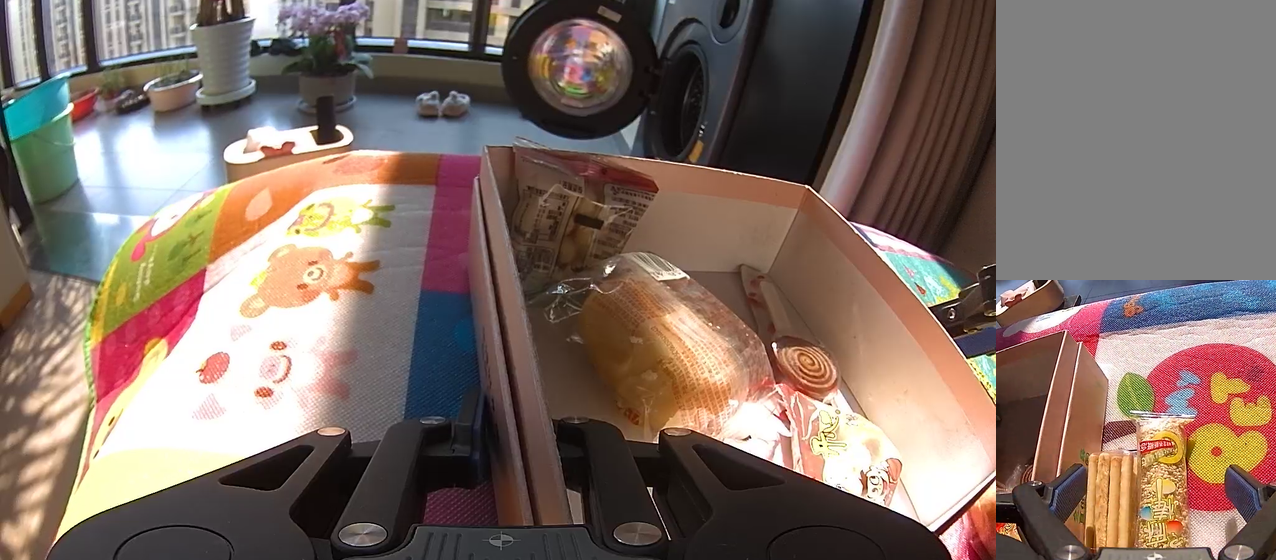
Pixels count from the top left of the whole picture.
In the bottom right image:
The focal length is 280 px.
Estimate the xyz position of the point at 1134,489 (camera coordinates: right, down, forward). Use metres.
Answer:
(-0.001, 0.043, 0.177)

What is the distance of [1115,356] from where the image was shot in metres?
0.257

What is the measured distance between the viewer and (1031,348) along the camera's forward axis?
0.210 metres

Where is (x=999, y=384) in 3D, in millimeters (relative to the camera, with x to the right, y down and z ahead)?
(-129, -31, 249)

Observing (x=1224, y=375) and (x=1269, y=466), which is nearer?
(x=1269, y=466)

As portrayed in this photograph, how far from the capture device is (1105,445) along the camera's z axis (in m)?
0.218

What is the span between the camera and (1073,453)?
0.586ft

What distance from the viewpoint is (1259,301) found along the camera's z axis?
0.229 metres

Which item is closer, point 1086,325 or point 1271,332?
point 1271,332

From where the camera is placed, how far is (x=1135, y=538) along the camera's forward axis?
16.5cm

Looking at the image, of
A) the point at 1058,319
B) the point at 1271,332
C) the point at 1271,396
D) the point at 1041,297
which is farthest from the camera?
the point at 1041,297

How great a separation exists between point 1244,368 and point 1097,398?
0.379 feet

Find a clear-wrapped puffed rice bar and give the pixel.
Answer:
(1162,482)

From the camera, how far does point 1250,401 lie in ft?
0.637

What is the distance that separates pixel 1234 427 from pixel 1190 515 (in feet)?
0.220

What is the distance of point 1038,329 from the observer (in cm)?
31.4

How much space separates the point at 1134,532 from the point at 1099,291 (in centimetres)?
139.0
